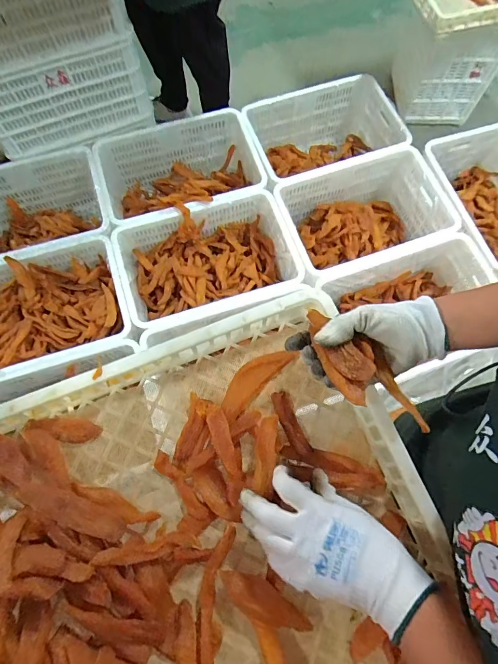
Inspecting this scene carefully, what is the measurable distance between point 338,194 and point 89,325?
986 mm

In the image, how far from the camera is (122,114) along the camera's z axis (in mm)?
1367

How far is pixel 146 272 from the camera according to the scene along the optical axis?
129.7 cm

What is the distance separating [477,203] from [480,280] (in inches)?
15.85

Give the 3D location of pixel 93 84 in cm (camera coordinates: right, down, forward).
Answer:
(-51.5, -82.0, 124.7)

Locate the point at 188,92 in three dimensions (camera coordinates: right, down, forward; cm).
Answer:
(-25.9, -103.0, 161.9)

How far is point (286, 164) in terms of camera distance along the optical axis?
1412 millimetres

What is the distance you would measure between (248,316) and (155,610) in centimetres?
32.1

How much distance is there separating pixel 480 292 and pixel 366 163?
1.068 metres

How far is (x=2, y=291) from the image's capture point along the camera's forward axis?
1208 mm

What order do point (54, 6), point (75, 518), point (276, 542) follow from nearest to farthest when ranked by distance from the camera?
point (276, 542) → point (75, 518) → point (54, 6)

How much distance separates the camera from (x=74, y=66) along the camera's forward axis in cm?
118.5

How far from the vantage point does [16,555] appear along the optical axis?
1.212ft

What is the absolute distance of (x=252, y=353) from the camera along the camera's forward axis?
1.594 ft

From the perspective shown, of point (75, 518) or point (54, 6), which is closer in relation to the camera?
point (75, 518)

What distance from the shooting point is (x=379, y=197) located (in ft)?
4.716

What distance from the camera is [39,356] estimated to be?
1061 millimetres

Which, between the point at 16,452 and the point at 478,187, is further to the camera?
the point at 478,187

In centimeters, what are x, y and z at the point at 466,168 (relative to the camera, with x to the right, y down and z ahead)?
(81.3, -61.3, 140.6)

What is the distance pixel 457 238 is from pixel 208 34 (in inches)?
43.01

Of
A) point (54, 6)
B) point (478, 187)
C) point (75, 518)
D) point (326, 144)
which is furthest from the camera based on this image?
point (326, 144)

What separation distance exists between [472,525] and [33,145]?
1.618 meters

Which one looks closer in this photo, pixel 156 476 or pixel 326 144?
pixel 156 476
